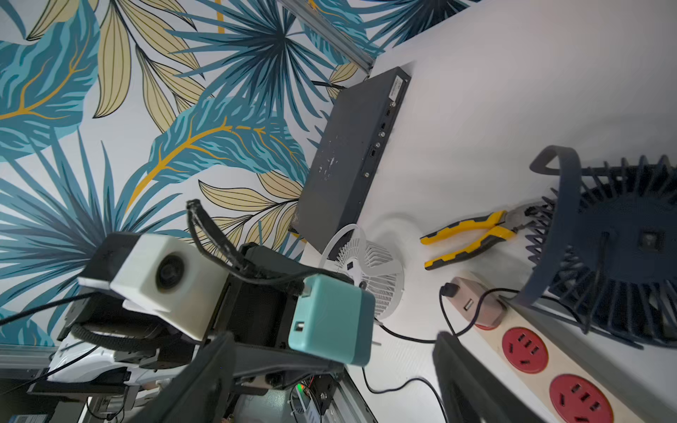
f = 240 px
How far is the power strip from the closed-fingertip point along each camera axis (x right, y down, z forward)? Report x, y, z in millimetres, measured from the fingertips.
(199, 95, 99)
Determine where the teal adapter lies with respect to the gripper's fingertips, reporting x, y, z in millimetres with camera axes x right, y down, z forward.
(-1, 10, 39)
